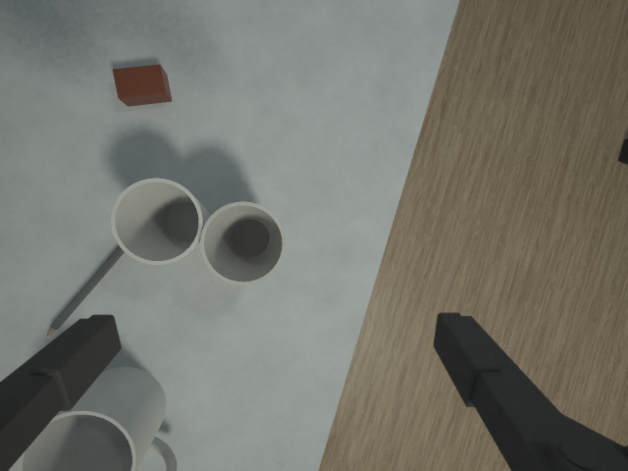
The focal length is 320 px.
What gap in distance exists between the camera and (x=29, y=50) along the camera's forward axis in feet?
1.071

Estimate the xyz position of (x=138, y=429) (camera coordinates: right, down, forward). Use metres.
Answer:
(-0.156, 0.173, 0.289)

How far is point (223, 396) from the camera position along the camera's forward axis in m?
0.367

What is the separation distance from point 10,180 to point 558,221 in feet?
4.908

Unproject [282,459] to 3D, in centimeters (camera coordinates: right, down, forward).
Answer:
(-3.7, 26.2, 37.9)

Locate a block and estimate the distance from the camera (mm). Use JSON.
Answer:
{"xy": [142, 85], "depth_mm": 319}

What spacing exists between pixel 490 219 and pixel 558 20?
76.3 centimetres

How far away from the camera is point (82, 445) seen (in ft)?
1.086

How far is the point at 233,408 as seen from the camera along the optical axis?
1.209ft

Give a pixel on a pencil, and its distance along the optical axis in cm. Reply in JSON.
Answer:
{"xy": [85, 289], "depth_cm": 33.5}

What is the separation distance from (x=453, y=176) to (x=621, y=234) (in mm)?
725

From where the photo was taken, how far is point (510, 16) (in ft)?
3.754

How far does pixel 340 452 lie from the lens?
1116 mm

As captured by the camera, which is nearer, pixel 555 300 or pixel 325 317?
pixel 325 317

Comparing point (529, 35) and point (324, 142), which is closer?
point (324, 142)

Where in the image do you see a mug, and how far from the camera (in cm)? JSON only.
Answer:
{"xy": [99, 438], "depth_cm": 34.6}

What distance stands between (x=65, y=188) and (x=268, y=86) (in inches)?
9.40

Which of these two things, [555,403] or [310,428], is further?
[555,403]

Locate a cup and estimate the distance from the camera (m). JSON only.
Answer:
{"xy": [157, 221], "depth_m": 0.325}

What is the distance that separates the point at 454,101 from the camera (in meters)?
1.127

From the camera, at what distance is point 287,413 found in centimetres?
37.8
